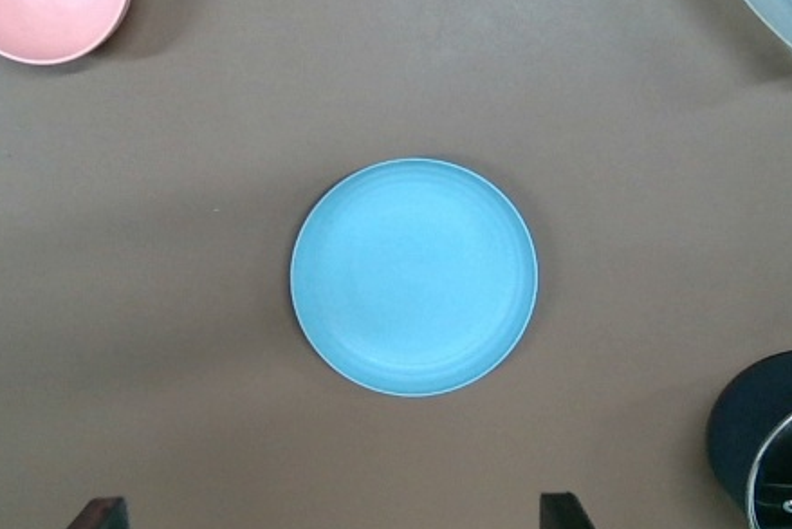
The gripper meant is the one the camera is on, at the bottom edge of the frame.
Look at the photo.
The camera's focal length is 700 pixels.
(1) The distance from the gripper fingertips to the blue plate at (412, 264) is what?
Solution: Approx. 0.424 m
